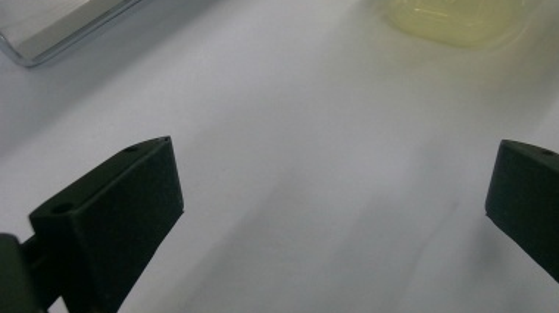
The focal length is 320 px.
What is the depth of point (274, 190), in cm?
13.1
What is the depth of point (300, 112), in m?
0.147
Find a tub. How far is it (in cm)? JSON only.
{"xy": [456, 11], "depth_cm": 16.8}
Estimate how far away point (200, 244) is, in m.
0.123
